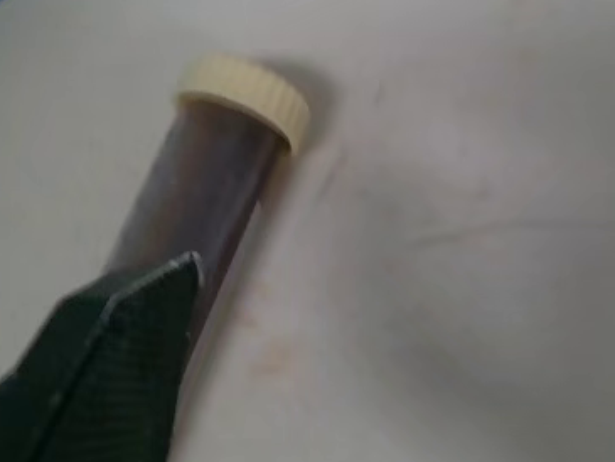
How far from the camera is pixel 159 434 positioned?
0.274 ft

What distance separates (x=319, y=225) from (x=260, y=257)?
1.7 centimetres

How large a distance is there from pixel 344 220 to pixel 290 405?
49mm

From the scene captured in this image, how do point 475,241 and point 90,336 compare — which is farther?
point 475,241

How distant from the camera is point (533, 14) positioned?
0.603ft

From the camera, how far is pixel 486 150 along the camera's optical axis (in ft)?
0.56

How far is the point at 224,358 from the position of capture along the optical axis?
167 mm

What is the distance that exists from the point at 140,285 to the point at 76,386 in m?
0.02

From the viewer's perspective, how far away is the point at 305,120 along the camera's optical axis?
17.5cm

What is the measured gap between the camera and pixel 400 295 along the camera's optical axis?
0.16 meters

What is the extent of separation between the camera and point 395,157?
17.7 centimetres

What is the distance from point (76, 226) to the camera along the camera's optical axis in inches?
7.53

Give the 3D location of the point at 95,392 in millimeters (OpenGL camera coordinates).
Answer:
(-21, -16, -67)

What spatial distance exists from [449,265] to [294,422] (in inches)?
2.08

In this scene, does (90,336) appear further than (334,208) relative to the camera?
No

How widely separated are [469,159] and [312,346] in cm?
6.3

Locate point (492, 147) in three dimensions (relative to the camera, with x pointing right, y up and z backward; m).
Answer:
(0.049, 0.022, -0.172)

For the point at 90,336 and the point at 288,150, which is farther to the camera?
the point at 288,150

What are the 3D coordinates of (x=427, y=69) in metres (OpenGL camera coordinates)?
(0.034, 0.045, -0.185)

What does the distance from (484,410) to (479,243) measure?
41 mm

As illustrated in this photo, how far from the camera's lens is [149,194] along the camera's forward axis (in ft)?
0.55
